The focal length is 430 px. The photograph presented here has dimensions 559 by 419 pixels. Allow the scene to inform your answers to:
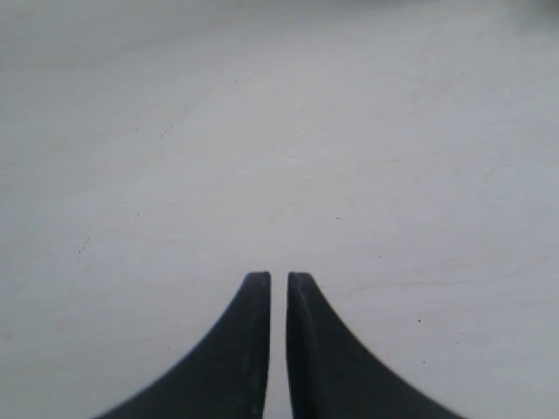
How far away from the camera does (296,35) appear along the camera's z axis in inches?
12.22

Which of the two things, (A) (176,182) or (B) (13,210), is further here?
(B) (13,210)

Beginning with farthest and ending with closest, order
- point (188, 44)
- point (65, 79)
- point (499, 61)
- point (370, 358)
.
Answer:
point (65, 79) → point (188, 44) → point (499, 61) → point (370, 358)

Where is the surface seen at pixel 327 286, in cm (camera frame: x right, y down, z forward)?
(3.7, 7.2, 32.2)

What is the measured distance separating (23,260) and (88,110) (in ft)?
0.476

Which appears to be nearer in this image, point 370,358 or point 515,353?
point 370,358

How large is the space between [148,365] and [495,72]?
34.3 cm

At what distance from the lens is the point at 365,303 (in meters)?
0.316

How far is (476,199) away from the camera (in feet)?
0.966

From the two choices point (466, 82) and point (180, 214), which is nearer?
point (466, 82)

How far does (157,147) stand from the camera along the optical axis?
0.340m

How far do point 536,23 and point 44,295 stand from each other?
0.428m

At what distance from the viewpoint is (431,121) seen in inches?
11.67

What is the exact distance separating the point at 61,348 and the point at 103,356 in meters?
0.041

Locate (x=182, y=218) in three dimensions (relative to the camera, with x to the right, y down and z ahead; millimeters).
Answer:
(-76, 23, 341)

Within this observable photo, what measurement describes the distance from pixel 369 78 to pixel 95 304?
0.286m

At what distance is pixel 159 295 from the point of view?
0.352 m

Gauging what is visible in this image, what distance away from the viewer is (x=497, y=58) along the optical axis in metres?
0.284

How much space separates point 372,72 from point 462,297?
16.9 cm

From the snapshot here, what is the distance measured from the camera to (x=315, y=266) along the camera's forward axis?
322mm

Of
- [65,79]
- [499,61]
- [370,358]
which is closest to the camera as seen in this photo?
[370,358]

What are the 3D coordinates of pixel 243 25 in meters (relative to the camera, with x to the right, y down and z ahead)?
(-0.025, -0.121, 0.318)

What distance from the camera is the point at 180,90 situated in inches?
13.08
